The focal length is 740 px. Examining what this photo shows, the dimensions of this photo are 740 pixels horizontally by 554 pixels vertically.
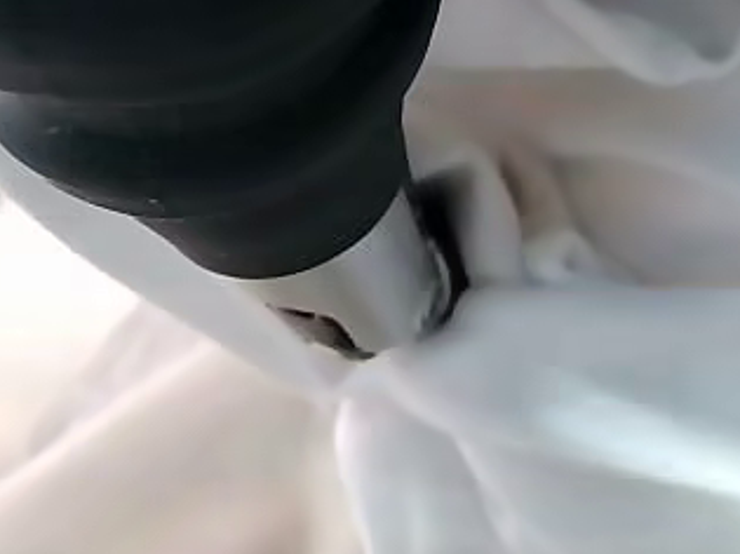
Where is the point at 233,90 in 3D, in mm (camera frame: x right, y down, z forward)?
(-11, -15, 63)

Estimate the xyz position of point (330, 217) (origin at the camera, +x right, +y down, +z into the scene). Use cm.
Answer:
(-0.4, -0.6, 7.4)

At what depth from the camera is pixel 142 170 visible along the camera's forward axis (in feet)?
0.223

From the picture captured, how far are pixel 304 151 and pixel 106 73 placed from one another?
0.018 m

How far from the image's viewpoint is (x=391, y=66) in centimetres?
7.0

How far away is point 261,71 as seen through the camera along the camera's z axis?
62 millimetres

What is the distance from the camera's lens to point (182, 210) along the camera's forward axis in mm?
70

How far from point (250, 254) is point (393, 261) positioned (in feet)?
0.062

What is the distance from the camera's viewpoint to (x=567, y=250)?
0.101 m

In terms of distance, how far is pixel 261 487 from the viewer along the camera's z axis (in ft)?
1.018

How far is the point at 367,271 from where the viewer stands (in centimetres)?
8.5

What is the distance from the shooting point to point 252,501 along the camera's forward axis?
0.305 m

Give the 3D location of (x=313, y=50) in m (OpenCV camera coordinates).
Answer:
(-0.004, -0.019, 0.063)

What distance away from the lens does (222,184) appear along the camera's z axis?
6.9 centimetres
